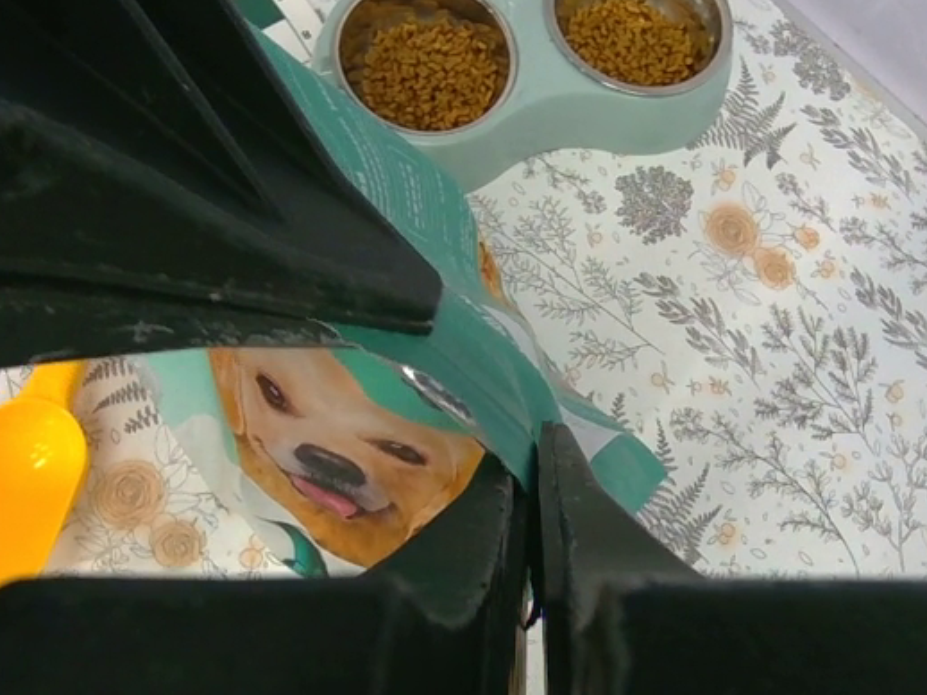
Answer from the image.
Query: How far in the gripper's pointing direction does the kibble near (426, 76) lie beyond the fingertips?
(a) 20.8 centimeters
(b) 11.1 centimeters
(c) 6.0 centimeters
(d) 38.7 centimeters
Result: (d)
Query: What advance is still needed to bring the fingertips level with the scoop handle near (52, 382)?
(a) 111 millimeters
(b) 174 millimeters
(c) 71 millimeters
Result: (b)
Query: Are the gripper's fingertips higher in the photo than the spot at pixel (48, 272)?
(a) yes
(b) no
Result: (b)
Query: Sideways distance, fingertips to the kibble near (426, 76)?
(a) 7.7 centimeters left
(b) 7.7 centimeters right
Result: (a)
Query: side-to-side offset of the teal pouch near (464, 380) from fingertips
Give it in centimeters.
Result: 1.4 centimeters left
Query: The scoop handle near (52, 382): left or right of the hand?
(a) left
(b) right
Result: (a)
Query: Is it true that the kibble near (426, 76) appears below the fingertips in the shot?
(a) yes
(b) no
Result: (b)
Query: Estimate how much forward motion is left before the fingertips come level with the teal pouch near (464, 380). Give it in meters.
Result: 0.006 meters
